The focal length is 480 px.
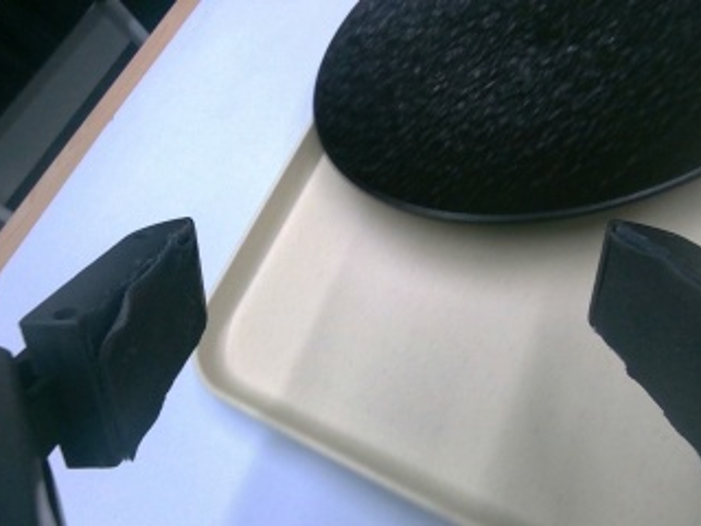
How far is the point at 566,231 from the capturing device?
0.563 ft

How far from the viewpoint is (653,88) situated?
168mm

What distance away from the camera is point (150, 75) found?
1.376 feet

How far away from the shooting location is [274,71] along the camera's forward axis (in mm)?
327

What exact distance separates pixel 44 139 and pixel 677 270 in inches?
69.99

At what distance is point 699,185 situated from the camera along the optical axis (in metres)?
0.16

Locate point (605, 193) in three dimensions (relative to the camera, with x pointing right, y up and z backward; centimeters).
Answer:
(8.0, 2.1, -14.5)

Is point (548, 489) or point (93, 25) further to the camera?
point (93, 25)

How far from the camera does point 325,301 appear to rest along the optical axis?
0.20m

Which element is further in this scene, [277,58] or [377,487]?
[277,58]

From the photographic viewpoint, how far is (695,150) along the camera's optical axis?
0.14 m

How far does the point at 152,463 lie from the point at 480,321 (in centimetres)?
15.1

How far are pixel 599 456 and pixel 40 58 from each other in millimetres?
1890

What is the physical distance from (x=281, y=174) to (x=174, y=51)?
263 millimetres

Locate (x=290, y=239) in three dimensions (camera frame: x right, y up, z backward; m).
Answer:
(-0.029, 0.011, -0.230)

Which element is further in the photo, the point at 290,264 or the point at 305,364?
the point at 290,264

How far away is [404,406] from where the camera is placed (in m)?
0.17
